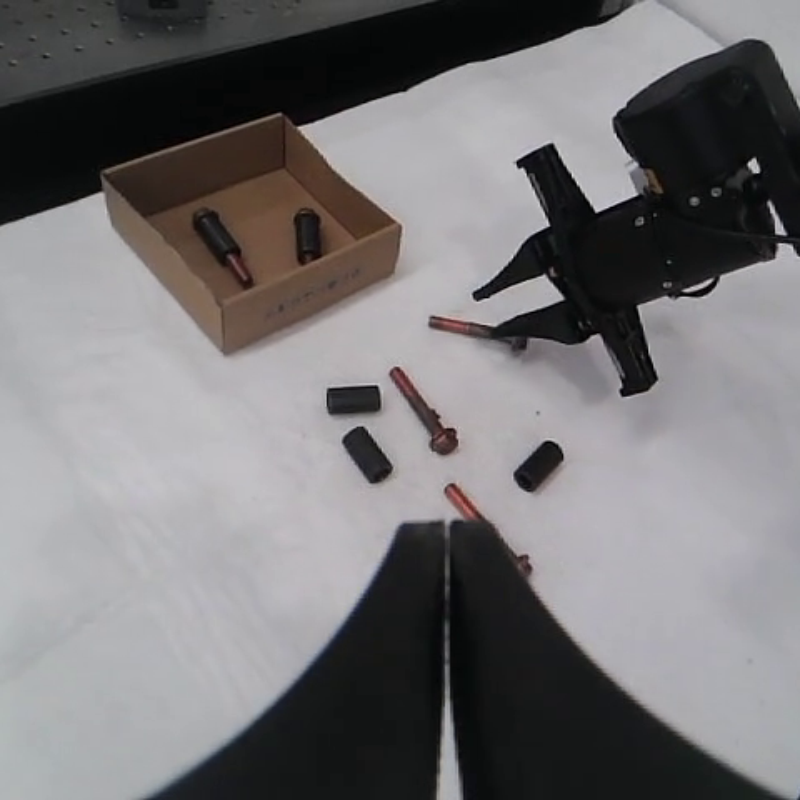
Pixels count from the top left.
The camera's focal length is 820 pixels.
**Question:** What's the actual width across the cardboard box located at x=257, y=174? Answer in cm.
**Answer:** 15.2

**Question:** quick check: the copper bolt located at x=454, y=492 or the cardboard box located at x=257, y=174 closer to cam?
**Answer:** copper bolt

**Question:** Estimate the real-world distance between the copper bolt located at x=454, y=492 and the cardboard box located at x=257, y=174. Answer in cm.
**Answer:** 30.6

